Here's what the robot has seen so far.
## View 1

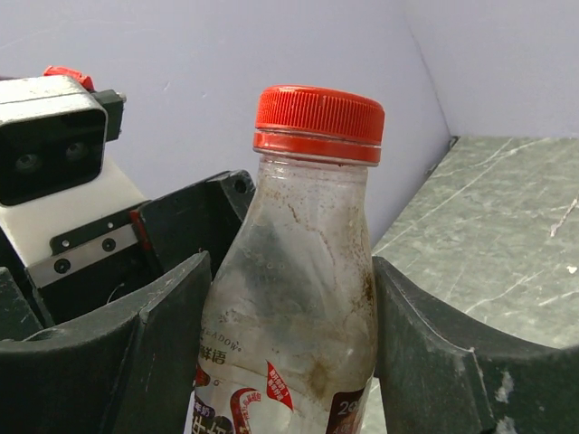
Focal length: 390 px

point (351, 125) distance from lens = 4.3 inches
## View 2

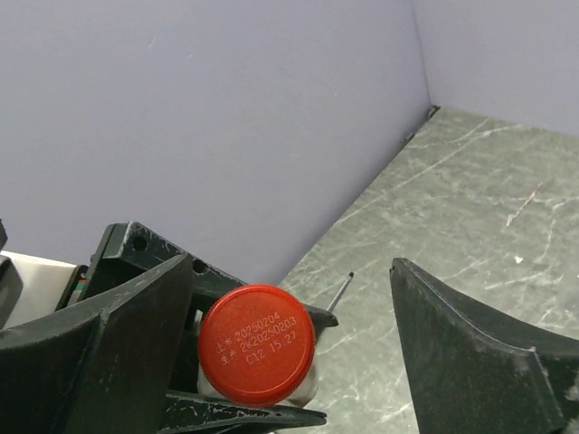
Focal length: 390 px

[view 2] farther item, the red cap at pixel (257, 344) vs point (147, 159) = Point (147, 159)
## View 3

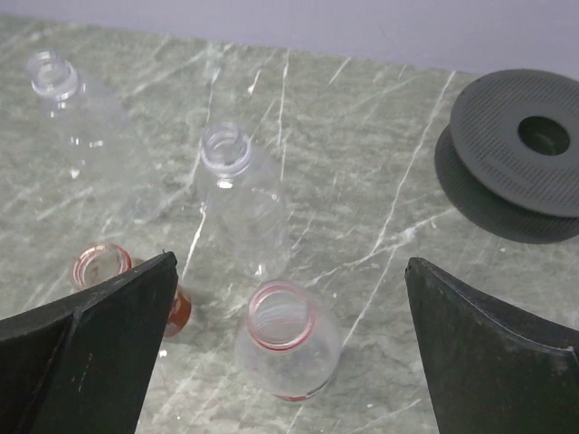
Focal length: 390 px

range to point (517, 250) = 16.4 inches
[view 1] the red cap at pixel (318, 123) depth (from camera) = 4.2 inches
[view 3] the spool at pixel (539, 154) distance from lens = 15.6 inches
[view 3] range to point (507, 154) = 15.7 inches
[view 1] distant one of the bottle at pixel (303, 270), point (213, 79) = Point (213, 79)
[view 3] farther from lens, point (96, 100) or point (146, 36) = Point (146, 36)
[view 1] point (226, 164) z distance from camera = 23.6 inches
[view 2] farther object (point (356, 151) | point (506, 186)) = Point (356, 151)
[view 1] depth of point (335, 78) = 26.9 inches
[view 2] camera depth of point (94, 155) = 20.2 inches
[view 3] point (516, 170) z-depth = 15.2 inches
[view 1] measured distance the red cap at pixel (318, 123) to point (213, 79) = 20.0 inches
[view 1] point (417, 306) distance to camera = 3.7 inches
